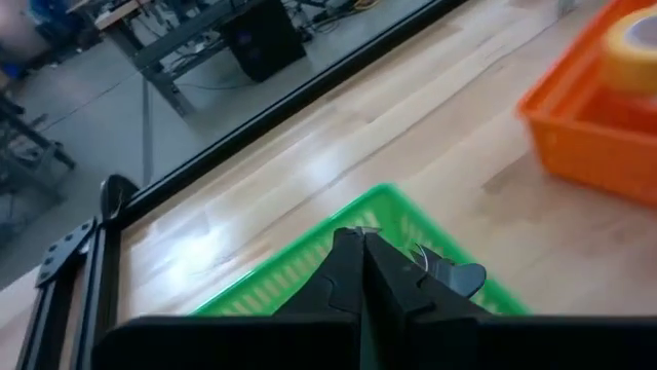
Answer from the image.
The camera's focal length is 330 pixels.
Q: What's farther from the viewpoint: the spot at pixel (x=615, y=267) or the spot at pixel (x=179, y=135)?
A: the spot at pixel (x=179, y=135)
Q: How far back is the spot at pixel (x=12, y=173) relative to the spot at pixel (x=98, y=331), as seen by the camera?
A: roughly 214 cm
Q: How much is the distance from the spot at pixel (x=615, y=267) to the spot at pixel (x=12, y=173)?
A: roughly 333 cm
